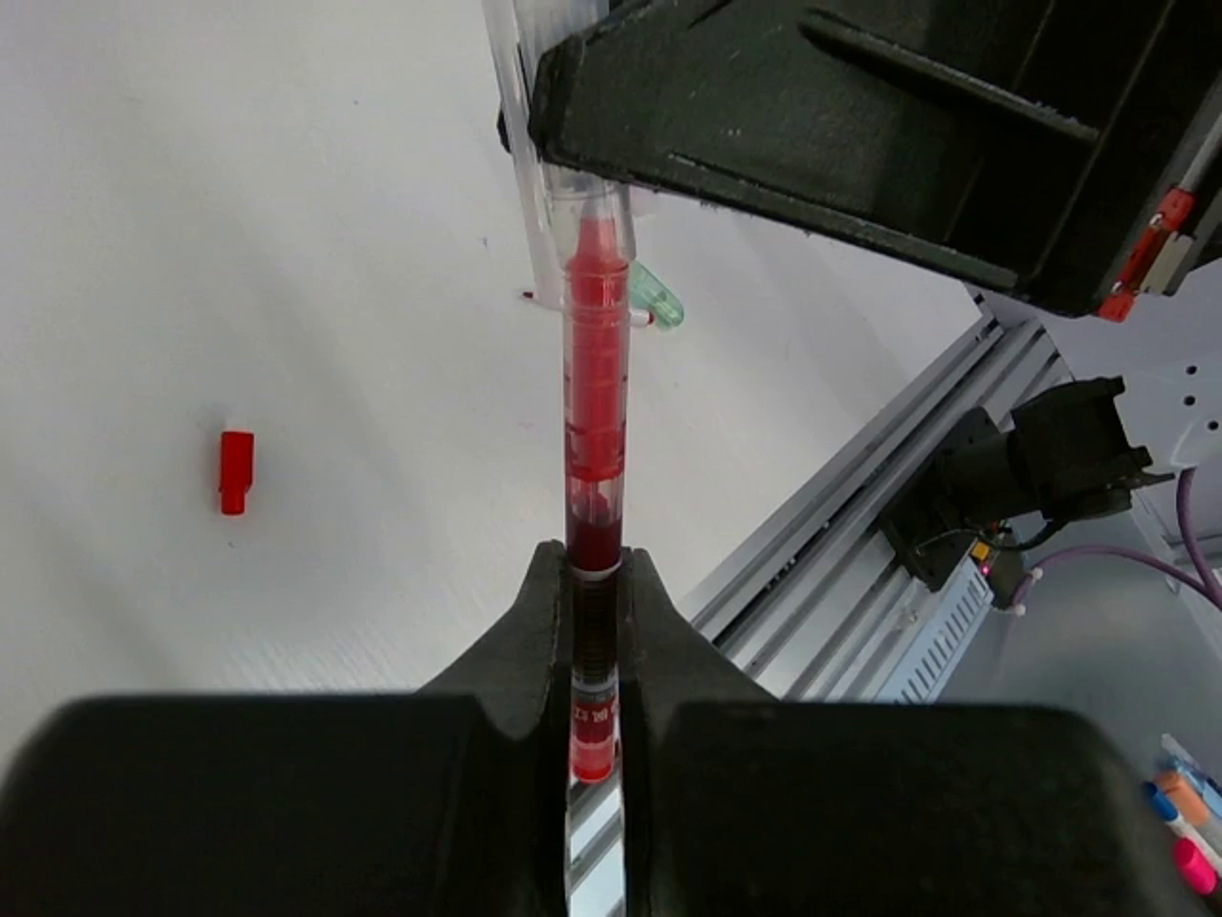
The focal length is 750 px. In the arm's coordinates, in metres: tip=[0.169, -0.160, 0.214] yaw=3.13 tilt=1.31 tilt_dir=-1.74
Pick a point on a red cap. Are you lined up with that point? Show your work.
Red cap: at (235, 440)
Spot straight below the gripper: (347, 671)
Error right in the image ≈ -0.061 m
Error up in the image ≈ 0.086 m
Image right, in the arm's axes = (cos(yaw), sin(yaw)) = (cos(3.13), sin(3.13)) = (-1.000, 0.012)
Image up, in the arm's axes = (-sin(yaw), cos(yaw)) = (-0.012, -1.000)
Move = error right × image right + error up × image up = -0.061 × (-1.000, 0.012) + 0.086 × (-0.012, -1.000) = (0.060, -0.087) m
New position = tip + move = (0.169, -0.160) + (0.060, -0.087) = (0.229, -0.247) m
Length of the move = √(0.060² + (-0.087)²) = 0.106 m
Lined up (within 0.02 m)? 0.106 ≥ 0.02, so no
